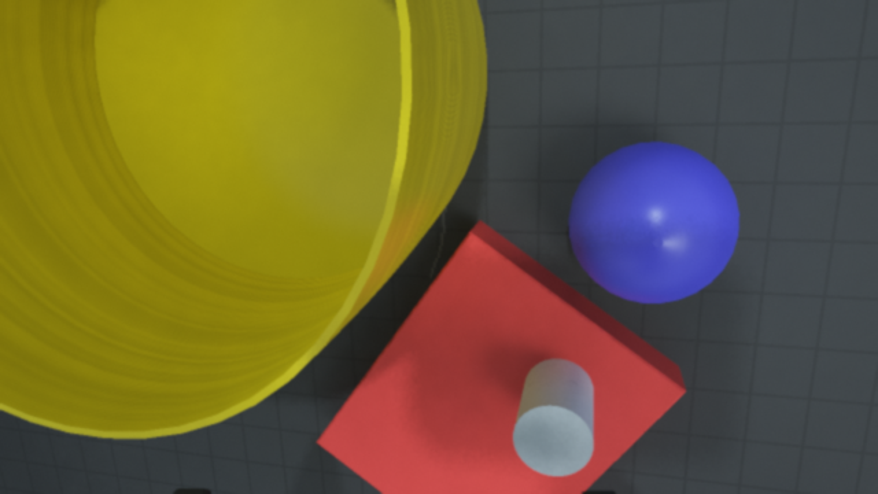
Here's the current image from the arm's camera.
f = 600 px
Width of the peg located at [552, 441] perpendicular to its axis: 16 millimeters
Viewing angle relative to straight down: 21°
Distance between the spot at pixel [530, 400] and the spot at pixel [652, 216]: 45 millimeters
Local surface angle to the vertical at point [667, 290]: 47°
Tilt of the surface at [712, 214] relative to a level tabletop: 40°
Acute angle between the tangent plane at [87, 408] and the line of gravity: 1°
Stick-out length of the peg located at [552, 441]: 22 millimeters
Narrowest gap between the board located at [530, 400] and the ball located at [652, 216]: 10 millimeters
